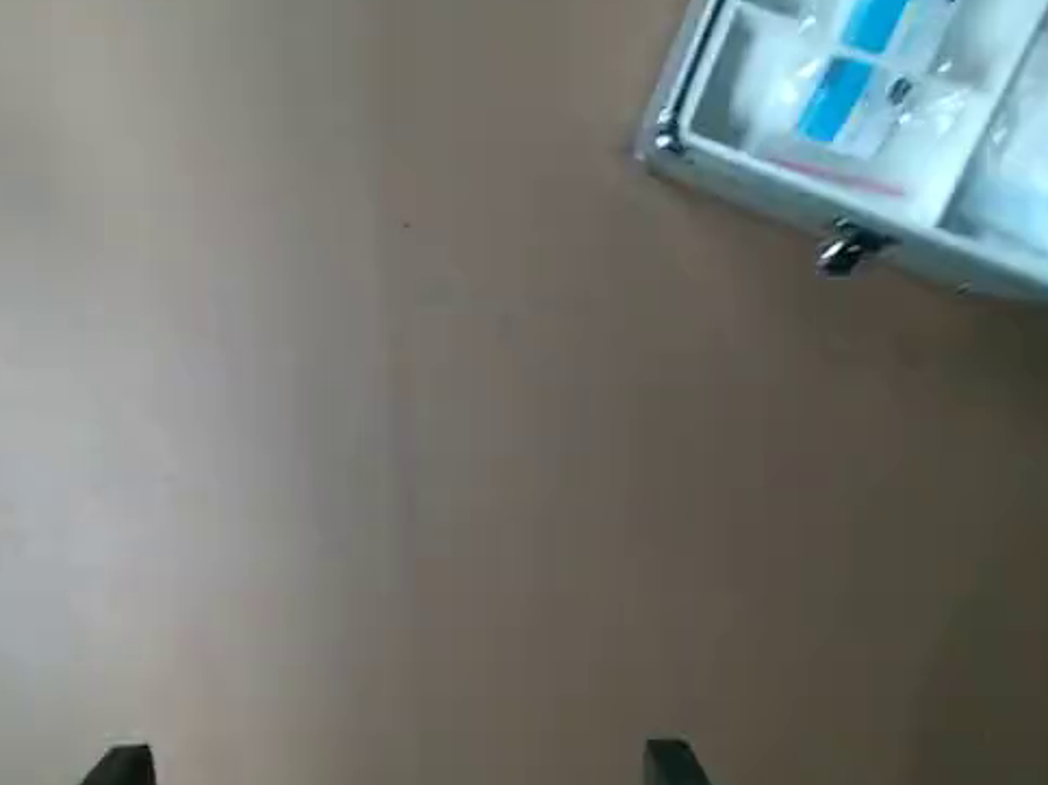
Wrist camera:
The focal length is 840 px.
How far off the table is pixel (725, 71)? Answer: roughly 8.6 cm
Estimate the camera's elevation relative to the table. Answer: roughly 58.9 cm
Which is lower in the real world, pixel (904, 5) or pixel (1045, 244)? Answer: pixel (1045, 244)
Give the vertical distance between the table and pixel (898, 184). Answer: roughly 8.4 cm
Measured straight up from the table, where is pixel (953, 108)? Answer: roughly 9.3 cm
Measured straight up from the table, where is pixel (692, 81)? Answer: roughly 10.0 cm
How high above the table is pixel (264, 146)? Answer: roughly 0.0 cm
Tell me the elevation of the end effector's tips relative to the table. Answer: roughly 45.3 cm
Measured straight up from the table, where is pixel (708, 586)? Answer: roughly 0.0 cm
